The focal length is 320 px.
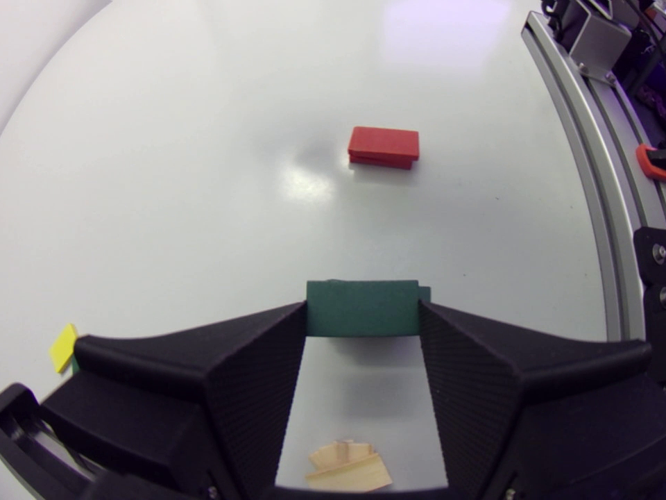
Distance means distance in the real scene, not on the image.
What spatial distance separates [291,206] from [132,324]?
13.8 cm

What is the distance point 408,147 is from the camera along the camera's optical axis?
0.19 metres

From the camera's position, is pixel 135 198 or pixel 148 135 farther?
pixel 148 135

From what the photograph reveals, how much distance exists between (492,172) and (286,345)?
7.01 inches

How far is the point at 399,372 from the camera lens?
16.0 cm

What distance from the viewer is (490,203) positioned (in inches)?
7.43

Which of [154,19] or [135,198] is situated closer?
[135,198]

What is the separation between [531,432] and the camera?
0.141 feet

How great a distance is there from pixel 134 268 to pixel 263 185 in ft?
0.36

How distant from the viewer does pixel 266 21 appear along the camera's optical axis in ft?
0.92

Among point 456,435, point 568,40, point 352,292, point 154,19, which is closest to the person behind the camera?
point 456,435

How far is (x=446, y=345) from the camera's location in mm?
97

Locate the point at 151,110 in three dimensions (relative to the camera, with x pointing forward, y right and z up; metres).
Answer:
(0.245, -0.178, 0.128)

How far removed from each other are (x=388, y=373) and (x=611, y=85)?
316 mm

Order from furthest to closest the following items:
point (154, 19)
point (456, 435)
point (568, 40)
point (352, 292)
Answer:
point (154, 19)
point (568, 40)
point (352, 292)
point (456, 435)

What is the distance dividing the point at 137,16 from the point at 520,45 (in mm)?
590

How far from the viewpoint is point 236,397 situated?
0.216ft

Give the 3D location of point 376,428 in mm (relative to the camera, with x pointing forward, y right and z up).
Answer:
(151, 21, -97)

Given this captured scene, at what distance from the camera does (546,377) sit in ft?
0.14

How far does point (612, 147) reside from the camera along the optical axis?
0.15m

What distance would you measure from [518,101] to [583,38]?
96 mm

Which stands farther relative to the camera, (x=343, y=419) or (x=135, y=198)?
(x=135, y=198)

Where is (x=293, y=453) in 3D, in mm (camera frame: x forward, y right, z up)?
(149, -25, -114)
